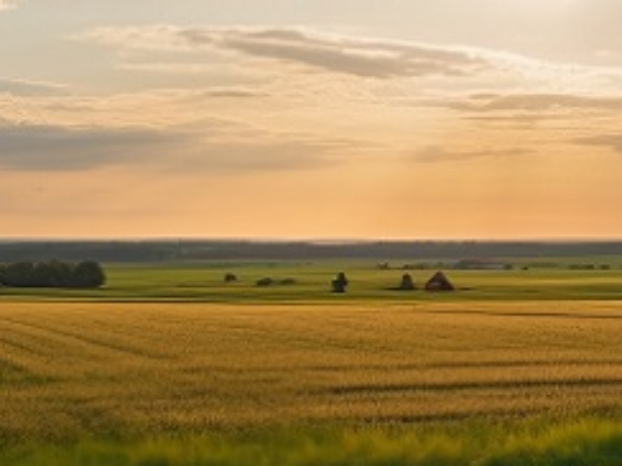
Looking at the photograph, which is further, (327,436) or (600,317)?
(600,317)

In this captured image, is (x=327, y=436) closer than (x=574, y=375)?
Yes

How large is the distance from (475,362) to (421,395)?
389 inches

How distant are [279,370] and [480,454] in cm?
1828

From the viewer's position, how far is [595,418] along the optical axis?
89.4 feet

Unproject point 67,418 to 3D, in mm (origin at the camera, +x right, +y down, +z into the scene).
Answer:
(-4850, 3745, 28944)

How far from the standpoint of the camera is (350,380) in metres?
37.1

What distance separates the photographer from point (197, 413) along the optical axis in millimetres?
29346

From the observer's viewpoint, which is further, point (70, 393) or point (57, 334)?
point (57, 334)

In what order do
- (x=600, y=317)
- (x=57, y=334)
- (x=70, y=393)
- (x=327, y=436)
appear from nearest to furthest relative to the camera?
(x=327, y=436), (x=70, y=393), (x=57, y=334), (x=600, y=317)

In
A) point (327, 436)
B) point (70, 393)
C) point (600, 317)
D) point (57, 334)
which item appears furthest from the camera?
point (600, 317)

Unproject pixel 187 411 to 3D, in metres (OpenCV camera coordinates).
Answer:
(-2.57, 3.77, 30.09)

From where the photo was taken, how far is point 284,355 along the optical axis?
1811 inches

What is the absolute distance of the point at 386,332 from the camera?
5792 cm

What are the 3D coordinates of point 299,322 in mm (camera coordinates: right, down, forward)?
(-486, 4186, 65976)

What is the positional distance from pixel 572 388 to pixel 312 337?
20.9 meters

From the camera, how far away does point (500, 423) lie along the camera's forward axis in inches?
1073

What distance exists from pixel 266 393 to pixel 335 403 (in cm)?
305

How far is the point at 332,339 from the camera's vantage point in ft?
176

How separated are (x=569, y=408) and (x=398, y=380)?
7961 mm

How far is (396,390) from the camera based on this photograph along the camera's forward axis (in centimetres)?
3493

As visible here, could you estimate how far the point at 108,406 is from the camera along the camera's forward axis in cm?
3130

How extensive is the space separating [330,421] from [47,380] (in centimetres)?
1230
